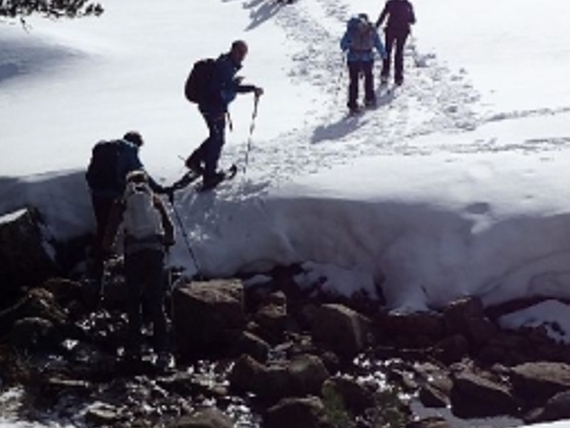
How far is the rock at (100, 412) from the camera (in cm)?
911.7
